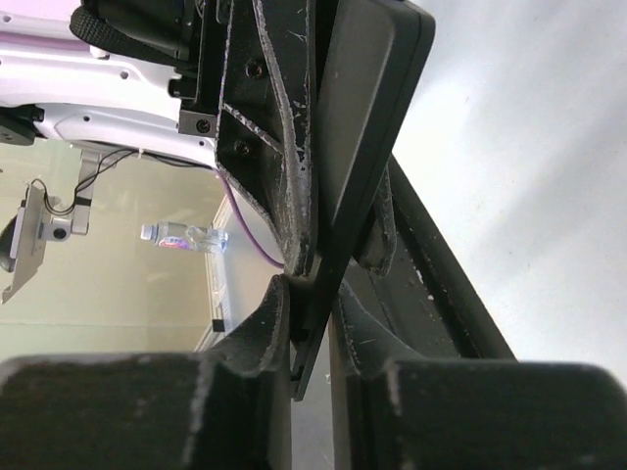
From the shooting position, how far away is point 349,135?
87mm

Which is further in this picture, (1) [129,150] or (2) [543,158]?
(1) [129,150]

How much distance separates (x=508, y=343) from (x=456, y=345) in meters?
0.048

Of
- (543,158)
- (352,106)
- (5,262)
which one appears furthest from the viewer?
(5,262)

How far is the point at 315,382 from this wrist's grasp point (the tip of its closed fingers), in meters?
0.388

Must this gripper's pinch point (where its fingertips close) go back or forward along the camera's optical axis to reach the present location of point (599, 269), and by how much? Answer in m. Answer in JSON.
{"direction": "forward", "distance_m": 0.095}

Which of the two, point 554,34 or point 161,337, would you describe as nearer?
point 554,34

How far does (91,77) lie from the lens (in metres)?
0.284

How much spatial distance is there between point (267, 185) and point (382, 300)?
0.308 m

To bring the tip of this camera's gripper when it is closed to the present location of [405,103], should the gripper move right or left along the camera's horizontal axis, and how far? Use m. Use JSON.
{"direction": "right", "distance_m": 0.019}

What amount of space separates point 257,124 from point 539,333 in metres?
0.254

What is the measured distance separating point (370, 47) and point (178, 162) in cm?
37.8

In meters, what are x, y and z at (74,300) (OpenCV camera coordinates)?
(-0.693, 0.178, 1.082)

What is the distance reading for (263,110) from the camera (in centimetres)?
13.8

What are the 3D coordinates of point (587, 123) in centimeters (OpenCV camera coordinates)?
(18.8, -7.9, 26.4)

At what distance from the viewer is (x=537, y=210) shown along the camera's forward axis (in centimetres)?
28.6

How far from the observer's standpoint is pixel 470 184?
13.44 inches

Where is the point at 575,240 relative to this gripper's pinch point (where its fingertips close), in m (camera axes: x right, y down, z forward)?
(0.177, -0.015, 0.110)

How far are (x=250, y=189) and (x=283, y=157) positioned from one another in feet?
0.085

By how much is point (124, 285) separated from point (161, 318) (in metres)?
0.144

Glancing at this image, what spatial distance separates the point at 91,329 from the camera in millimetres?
1076

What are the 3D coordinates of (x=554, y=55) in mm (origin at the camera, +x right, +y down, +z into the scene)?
(182, -140, 291)

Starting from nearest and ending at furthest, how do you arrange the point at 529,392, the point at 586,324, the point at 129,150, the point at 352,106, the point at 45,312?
the point at 529,392 → the point at 352,106 → the point at 586,324 → the point at 129,150 → the point at 45,312

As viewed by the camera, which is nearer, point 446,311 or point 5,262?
point 446,311

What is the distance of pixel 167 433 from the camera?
0.030 meters

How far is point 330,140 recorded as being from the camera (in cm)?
9.5

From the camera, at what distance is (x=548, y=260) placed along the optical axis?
0.273m
